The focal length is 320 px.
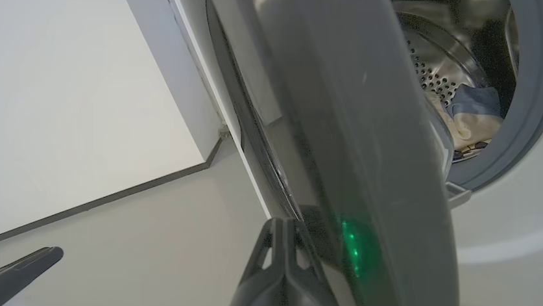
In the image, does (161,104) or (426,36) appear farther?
(161,104)

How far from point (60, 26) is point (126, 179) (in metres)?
0.79

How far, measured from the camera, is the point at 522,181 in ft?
0.91

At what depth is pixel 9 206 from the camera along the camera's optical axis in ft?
6.21

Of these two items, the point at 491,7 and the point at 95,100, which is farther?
the point at 95,100

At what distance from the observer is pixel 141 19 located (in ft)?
4.94

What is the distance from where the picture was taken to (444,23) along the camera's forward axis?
1.840 feet

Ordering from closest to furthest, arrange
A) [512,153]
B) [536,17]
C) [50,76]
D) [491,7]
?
[536,17] < [512,153] < [491,7] < [50,76]

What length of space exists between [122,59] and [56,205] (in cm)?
97.9

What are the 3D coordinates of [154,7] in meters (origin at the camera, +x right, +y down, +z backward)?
(-0.578, -0.716, -1.608)

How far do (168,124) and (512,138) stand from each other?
5.036 feet

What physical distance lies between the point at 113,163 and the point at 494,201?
5.780 ft

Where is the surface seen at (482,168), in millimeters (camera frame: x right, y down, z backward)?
(202, 15, -299)

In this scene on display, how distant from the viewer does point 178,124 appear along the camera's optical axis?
1594mm

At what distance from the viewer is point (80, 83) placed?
5.310 ft

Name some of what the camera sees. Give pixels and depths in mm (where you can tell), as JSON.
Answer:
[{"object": "floor", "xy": [117, 305]}, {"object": "drum", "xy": [442, 25], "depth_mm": 562}, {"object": "washing machine door", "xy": [371, 137]}, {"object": "grey seal", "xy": [539, 71], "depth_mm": 231}, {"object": "clothes", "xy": [468, 113], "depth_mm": 386}]

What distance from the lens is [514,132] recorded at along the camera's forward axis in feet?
0.86

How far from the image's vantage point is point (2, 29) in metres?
1.51
